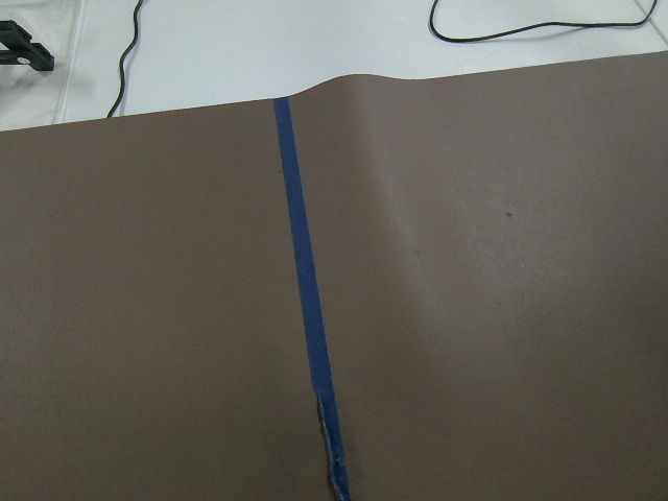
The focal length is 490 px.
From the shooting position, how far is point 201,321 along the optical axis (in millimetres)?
256

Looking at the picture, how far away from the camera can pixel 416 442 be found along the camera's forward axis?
0.740 ft

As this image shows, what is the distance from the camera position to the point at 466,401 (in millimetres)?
234

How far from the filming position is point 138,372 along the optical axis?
0.802ft

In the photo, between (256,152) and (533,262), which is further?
(256,152)

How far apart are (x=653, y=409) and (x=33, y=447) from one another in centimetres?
29.4

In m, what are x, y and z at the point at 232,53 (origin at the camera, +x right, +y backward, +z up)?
(-0.108, -0.512, 0.211)

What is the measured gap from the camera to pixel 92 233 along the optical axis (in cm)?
28.4

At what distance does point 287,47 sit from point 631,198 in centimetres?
37.3

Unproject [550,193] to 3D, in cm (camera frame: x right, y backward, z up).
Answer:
(13.0, -29.2, 3.6)

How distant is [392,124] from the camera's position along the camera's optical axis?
0.320m

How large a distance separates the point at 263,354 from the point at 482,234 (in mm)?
140

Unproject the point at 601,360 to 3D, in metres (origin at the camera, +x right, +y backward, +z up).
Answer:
(0.133, -0.241, -0.053)

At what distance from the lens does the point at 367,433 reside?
22.8cm

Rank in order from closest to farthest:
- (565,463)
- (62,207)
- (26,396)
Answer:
(565,463), (26,396), (62,207)

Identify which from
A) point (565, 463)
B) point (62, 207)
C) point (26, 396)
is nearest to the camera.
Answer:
point (565, 463)

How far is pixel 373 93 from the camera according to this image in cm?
33.1

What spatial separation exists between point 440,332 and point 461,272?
0.123ft

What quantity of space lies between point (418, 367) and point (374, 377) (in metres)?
0.022

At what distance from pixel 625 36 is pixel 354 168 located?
41.9 centimetres

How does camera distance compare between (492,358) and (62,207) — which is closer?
(492,358)

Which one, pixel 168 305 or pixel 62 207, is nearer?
pixel 168 305

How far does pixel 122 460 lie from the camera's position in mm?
225
